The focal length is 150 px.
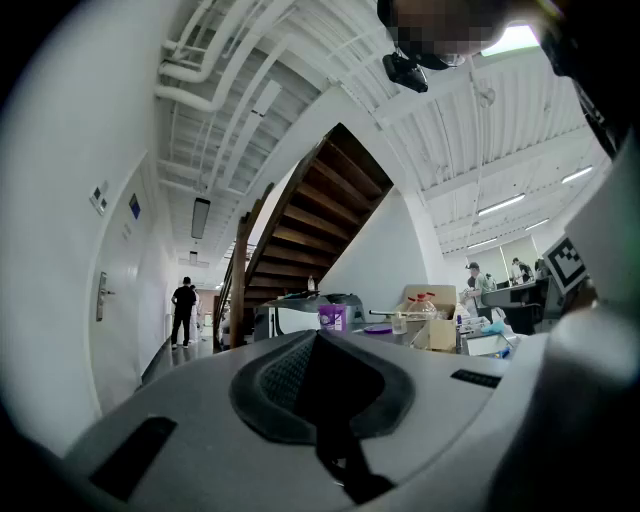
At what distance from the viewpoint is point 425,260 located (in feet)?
5.235

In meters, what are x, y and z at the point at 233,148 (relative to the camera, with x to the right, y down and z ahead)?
(-0.737, -0.970, 1.082)

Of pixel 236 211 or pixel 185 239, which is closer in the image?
pixel 236 211

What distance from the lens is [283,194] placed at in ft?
4.844

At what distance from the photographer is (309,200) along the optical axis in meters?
1.548

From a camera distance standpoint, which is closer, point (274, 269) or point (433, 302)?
point (433, 302)

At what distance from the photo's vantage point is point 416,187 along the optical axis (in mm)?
1725

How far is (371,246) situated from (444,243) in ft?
11.600

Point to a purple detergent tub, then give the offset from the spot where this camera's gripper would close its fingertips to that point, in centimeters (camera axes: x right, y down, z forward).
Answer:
(331, 318), offset (7.1, 26.2, 62.1)

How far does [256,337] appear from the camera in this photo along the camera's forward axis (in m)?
1.196

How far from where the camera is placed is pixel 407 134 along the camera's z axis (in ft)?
3.973

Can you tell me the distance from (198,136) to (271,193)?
3.285 ft

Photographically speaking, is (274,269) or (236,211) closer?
(274,269)

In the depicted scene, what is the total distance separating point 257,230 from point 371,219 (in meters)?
1.686

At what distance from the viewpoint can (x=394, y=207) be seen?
74.88 inches

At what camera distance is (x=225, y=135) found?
0.918 meters

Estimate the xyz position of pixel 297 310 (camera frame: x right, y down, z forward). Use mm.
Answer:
(-135, 397, 1067)

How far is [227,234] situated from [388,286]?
3097 mm
